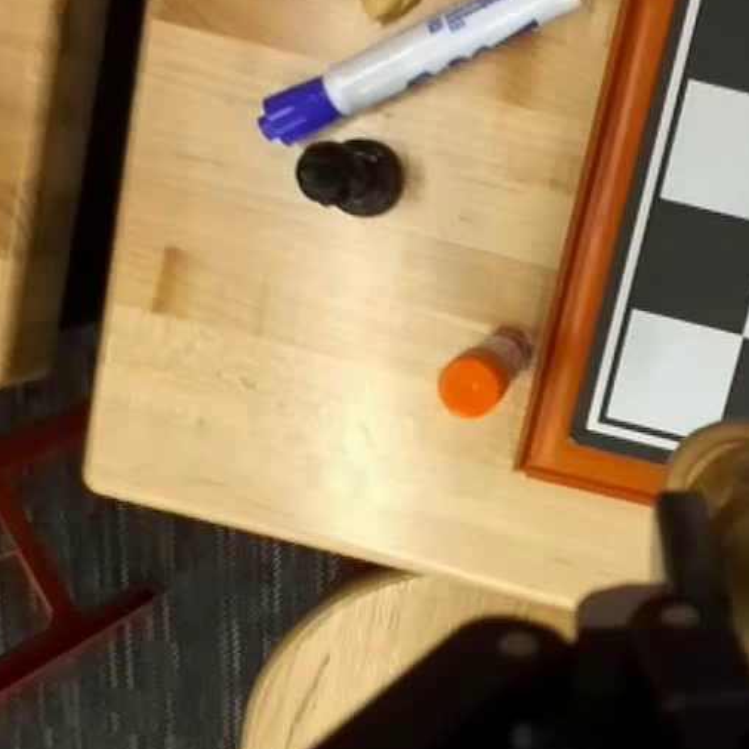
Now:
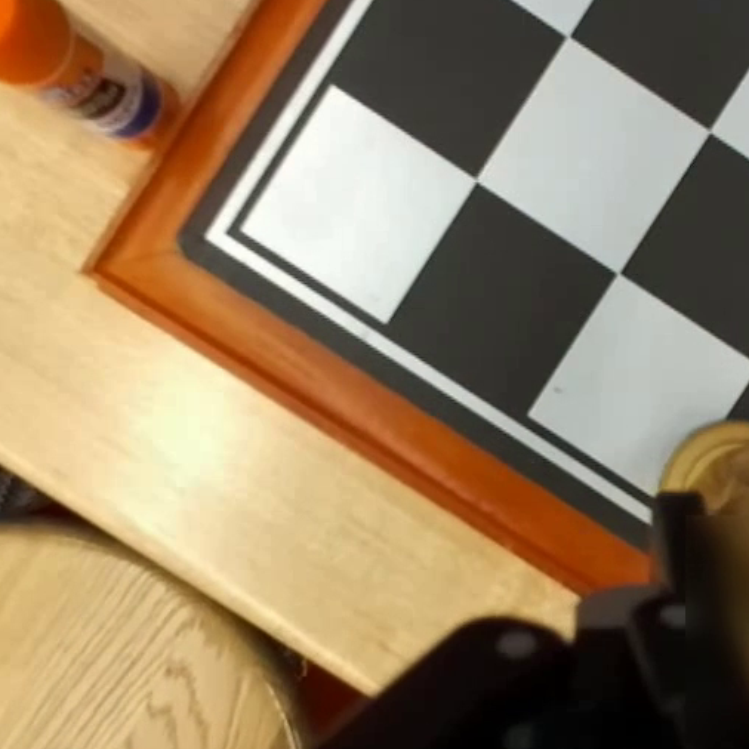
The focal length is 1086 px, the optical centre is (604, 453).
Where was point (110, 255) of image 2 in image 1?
[528, 453]
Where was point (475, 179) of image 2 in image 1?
[742, 335]
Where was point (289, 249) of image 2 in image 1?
[640, 418]
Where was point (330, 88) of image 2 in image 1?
[633, 310]
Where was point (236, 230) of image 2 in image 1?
[603, 417]
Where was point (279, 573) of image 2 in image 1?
hidden
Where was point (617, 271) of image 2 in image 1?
out of view
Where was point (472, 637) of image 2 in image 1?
on the gripper
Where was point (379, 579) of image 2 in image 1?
out of view
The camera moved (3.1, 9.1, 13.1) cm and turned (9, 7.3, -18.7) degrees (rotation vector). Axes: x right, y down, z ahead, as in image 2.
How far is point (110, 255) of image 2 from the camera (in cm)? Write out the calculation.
Same point in image 1: (528, 453)
Lens distortion: small
Without the rotation = (528, 453) rotated by (-9, -7.3, 18.7) degrees = (364, 575)
Parallax in y = 575 - 255 = 320 px
Pixels from centre = 575 - 453 = 122 px
Depth = (focal length * move down - pixels from centre * move ahead) / parallax = (1086 * 9.1 - 122 * 13.1) / 320 = (9882.6 - 1598.2) / 320 = 8284.4 / 320 = 25.9 cm
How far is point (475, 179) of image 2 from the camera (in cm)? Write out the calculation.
Same point in image 1: (742, 335)
Lens distortion: small
Without the rotation = (742, 335) rotated by (-9, -7.3, 18.7) degrees = (608, 531)
Parallax in y = 531 - 179 = 352 px
Pixels from centre = 531 - 453 = 78 px
Depth = (focal length * move down - pixels from centre * move ahead) / parallax = (1086 * 9.1 - 78 * 13.1) / 352 = (9882.6 - 1021.8) / 352 = 8860.8 / 352 = 25.2 cm
